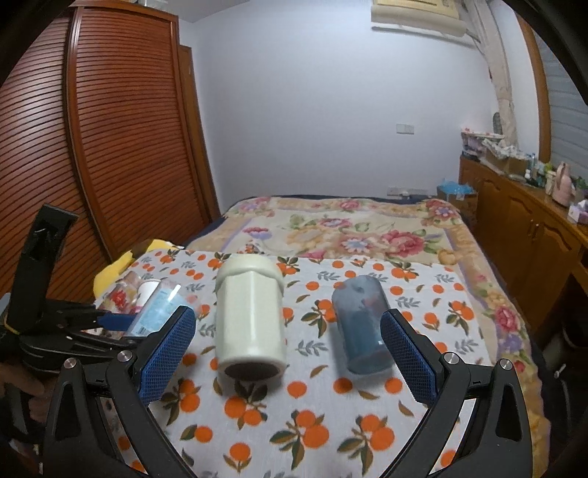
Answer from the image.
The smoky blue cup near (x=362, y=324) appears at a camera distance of 0.205 m.
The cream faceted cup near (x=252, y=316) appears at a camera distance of 0.208 m.
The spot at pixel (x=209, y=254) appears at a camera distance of 0.450 m.
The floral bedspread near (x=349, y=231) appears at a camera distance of 1.009 m.
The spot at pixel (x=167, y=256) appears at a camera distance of 0.461 m.
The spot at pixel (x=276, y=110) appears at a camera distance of 1.805 m.
